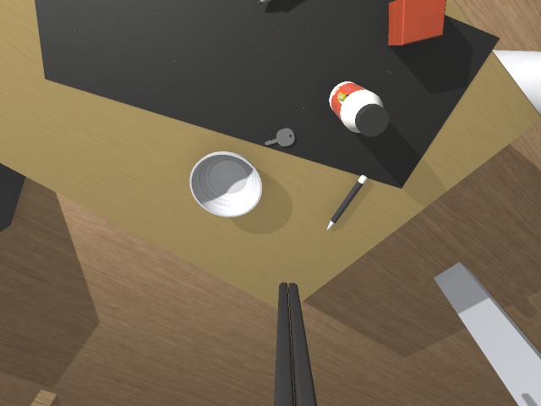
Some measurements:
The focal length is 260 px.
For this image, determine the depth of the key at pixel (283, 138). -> 395 mm
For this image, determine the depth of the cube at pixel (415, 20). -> 283 mm
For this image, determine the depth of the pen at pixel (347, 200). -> 441 mm
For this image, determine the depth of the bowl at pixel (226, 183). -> 438 mm
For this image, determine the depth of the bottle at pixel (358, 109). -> 269 mm
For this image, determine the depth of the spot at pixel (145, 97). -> 372 mm
